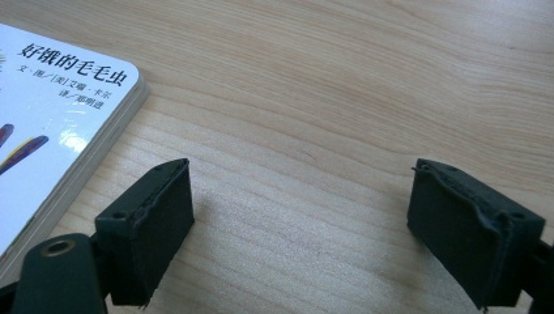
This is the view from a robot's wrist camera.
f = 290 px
The depth of the surface at <535, 152> is 11.5 cm.
Along the camera's viewing axis, the surface at <146, 213> is 6.3 cm out.
The distance between the lens and the surface at <54, 29> is 15.1 cm.
Of the two, the surface at <409, 147> and the surface at <299, 63>, the one nearest the camera is the surface at <409, 147>.
The distance between the lens and the surface at <56, 115> is 11.0 cm.
